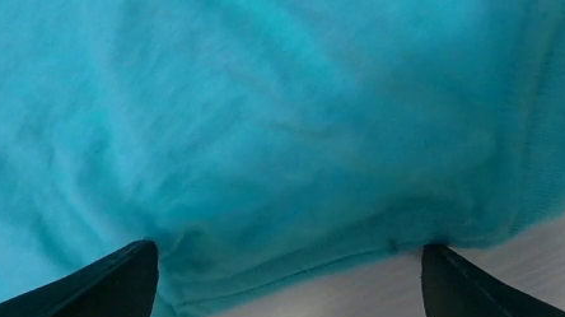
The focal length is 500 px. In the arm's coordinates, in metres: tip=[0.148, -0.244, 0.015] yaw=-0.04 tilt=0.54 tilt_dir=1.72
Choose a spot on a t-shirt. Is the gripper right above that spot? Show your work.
T-shirt: at (290, 66)
Going straight down, the gripper lands at: (289, 246)
Error right in the picture ≈ 0.002 m
Error up in the picture ≈ 0.054 m
Picture right, in the arm's axes = (cos(yaw), sin(yaw)) = (cos(-0.04), sin(-0.04)) = (0.999, -0.040)
Picture up, in the arm's axes = (-sin(yaw), cos(yaw)) = (0.040, 0.999)
Move = error right * picture right + error up * picture up = 0.002 * (0.999, -0.040) + 0.054 * (0.040, 0.999) = (0.004, 0.054) m
Target = tip + move = (0.148, -0.244) + (0.004, 0.054) = (0.152, -0.190) m
Distance to move = sqrt(0.004^2 + 0.054^2) = 0.054 m
Lined up (within 0.02 m)? 0.054 >= 0.02, so no
